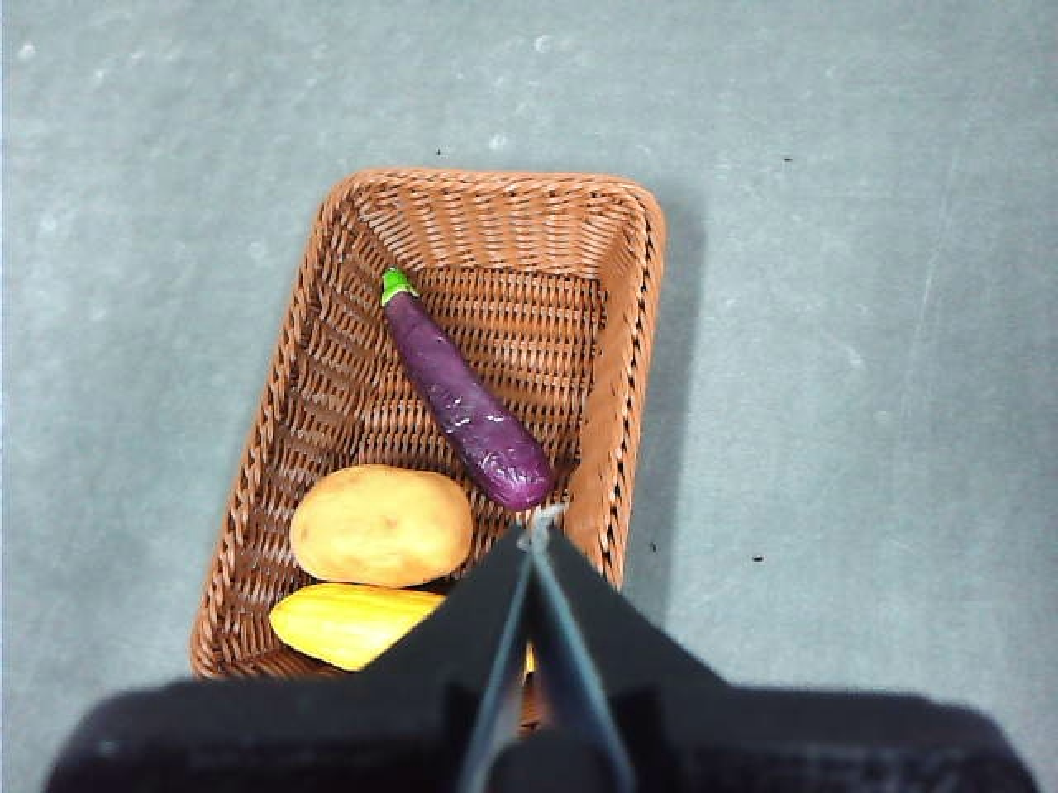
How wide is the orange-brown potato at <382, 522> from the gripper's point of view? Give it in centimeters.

5.6 cm

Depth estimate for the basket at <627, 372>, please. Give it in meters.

0.359 m

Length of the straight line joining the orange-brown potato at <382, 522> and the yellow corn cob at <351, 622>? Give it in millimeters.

50 mm

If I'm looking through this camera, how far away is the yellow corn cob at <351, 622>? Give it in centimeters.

34.9 cm

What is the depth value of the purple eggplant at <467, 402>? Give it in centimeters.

37.9 cm

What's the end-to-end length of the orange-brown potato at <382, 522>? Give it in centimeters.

8.6 cm

